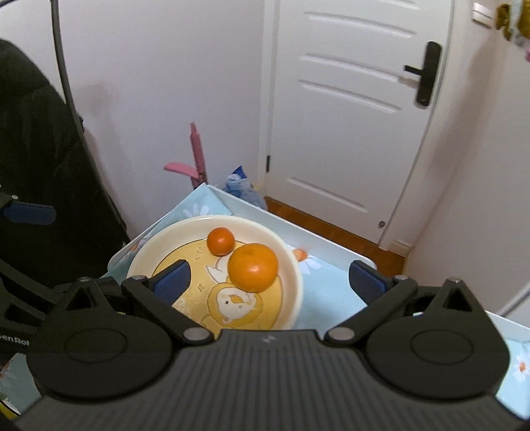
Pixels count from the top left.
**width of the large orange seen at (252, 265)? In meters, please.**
That'd be about 0.057 m.

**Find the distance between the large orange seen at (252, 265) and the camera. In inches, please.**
Around 10.3 in.

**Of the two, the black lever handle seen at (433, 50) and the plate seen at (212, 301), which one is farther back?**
The black lever handle sits farther back.

